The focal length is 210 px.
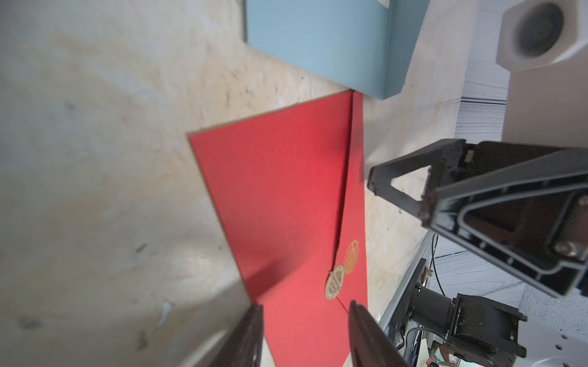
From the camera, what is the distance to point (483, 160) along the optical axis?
13.7 centimetres

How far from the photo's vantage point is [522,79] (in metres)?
0.120

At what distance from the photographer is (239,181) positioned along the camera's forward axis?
0.240ft

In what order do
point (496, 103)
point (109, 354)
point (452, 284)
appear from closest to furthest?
point (109, 354)
point (496, 103)
point (452, 284)

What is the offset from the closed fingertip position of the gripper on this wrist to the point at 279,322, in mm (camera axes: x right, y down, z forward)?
(-11, 13, 13)

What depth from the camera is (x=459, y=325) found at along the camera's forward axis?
12.83 inches

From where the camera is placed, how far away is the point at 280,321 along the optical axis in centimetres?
10.9

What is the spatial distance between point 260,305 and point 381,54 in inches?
5.75

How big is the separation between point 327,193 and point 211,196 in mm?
68

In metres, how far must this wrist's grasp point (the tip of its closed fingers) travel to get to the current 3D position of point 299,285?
0.020

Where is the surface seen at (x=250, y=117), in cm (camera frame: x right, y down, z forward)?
(-1.7, -2.5, 7.1)

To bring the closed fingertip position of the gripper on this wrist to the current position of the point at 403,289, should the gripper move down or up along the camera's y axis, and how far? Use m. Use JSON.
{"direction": "down", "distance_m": 0.100}

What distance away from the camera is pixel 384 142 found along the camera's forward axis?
0.558 feet

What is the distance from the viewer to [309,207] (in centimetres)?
10.8

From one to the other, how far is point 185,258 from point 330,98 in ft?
0.292

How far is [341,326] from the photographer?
17.2 centimetres

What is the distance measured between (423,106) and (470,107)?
1.217 feet

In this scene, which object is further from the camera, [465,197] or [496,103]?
[496,103]

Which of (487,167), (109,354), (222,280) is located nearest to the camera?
(109,354)

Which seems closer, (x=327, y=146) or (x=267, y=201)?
(x=267, y=201)

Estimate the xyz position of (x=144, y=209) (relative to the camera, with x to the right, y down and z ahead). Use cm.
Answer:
(-4.1, 0.4, 5.4)

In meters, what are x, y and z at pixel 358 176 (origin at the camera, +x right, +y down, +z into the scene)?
(0.041, -0.012, 0.144)

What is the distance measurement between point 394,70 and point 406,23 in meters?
0.022

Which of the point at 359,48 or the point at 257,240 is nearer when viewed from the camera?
the point at 257,240

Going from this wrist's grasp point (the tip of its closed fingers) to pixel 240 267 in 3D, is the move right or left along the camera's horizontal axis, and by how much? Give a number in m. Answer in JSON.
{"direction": "left", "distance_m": 0.024}

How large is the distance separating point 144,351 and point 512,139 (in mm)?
216

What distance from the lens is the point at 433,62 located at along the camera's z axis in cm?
23.6
